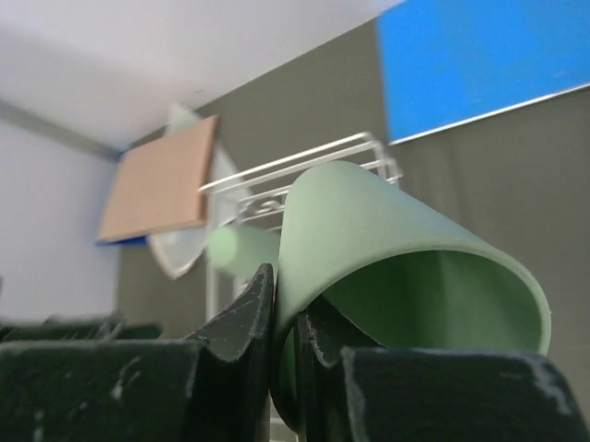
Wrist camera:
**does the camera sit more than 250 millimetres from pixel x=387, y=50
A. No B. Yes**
B

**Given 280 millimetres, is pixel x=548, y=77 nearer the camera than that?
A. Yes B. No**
B

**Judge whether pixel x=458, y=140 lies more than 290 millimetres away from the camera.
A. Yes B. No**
A

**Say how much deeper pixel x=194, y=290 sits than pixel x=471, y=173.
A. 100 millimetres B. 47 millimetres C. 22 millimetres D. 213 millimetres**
D

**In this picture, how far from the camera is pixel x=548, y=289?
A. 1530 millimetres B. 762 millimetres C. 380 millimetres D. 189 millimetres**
C

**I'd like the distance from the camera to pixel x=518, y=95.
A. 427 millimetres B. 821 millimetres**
A

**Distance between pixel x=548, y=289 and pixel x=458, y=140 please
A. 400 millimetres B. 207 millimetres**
B

